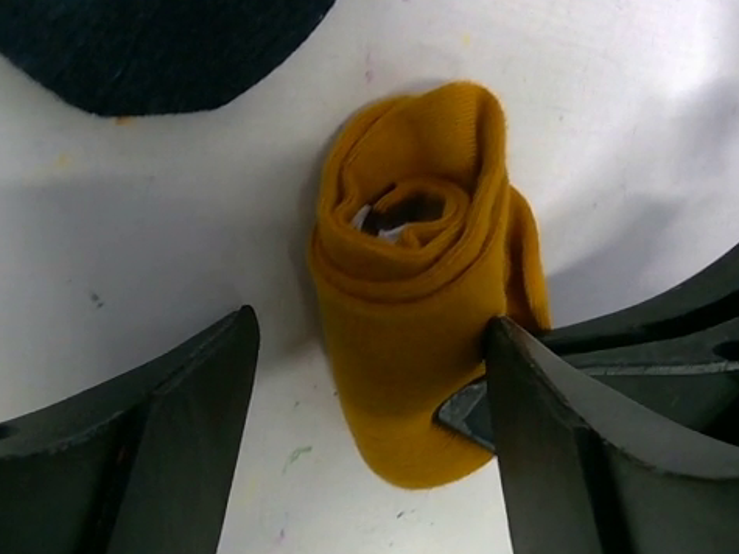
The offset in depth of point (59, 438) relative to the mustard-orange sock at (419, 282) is -6.5 centimeters.
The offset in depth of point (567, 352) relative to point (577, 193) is -3.8 centimeters.
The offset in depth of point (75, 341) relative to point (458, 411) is -3.1 centimeters.
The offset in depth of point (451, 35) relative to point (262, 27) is 4.4 centimeters.
